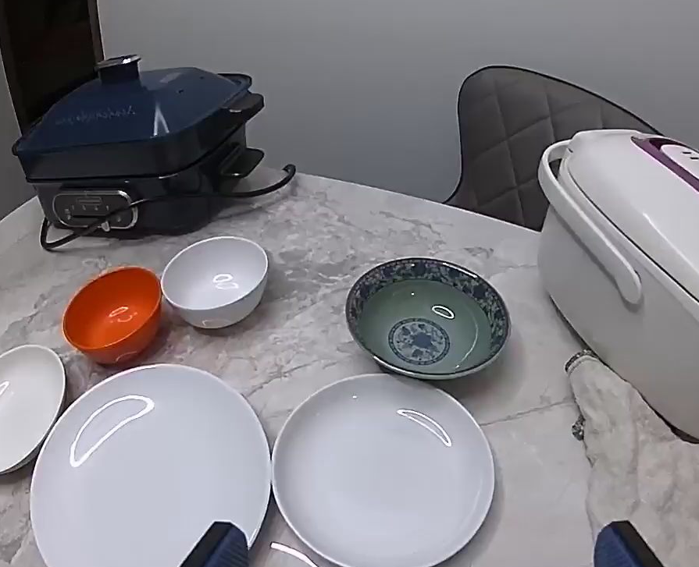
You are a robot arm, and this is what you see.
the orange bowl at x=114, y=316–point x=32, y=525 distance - 9.5 inches
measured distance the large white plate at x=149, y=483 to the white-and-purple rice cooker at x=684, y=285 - 18.0 inches
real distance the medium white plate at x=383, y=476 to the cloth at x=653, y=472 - 9.3 inches
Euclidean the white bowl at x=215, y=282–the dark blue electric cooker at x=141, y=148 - 7.4 inches
